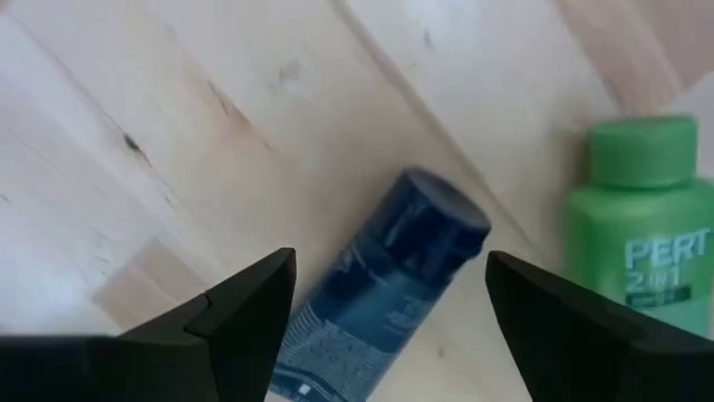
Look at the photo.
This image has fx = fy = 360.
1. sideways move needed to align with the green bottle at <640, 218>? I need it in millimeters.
61 millimeters to the right.
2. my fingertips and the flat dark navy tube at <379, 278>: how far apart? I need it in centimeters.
Close to 1.0 centimeters.
